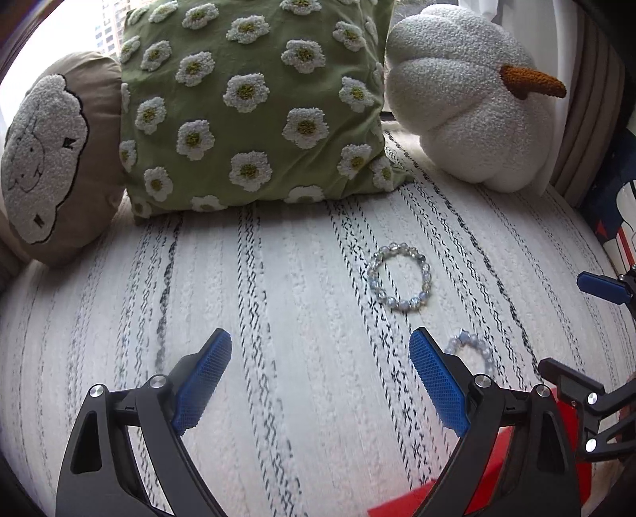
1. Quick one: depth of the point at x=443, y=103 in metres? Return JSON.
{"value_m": 0.243}
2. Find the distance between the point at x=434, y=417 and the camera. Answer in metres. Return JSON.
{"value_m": 0.154}
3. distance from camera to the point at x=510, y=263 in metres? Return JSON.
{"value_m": 0.241}
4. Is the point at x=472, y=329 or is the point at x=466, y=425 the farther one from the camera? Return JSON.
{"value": "point at x=472, y=329"}
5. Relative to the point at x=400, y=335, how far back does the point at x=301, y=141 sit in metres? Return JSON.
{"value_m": 0.032}
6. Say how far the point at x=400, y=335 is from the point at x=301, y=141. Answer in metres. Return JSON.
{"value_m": 0.212}
